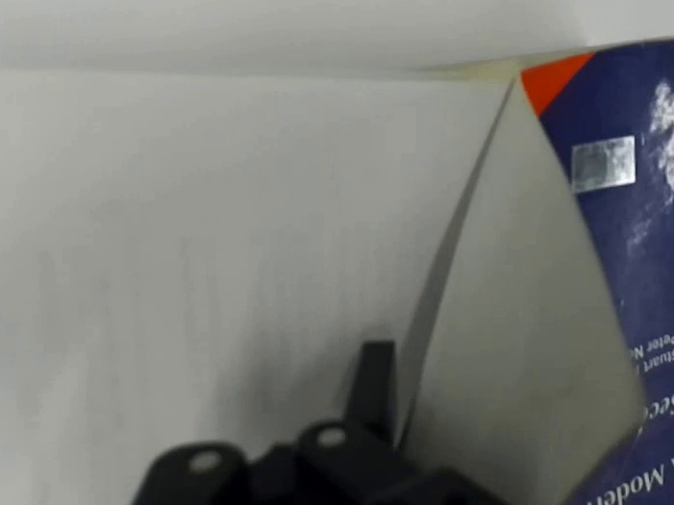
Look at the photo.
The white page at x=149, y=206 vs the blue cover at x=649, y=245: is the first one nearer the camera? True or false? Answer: true
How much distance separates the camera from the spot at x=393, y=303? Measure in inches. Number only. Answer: 6.5
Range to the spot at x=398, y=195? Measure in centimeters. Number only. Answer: 16.3
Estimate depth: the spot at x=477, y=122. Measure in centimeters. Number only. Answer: 16.8
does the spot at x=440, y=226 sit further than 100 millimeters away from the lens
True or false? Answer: true
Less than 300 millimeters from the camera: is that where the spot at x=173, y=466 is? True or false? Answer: true
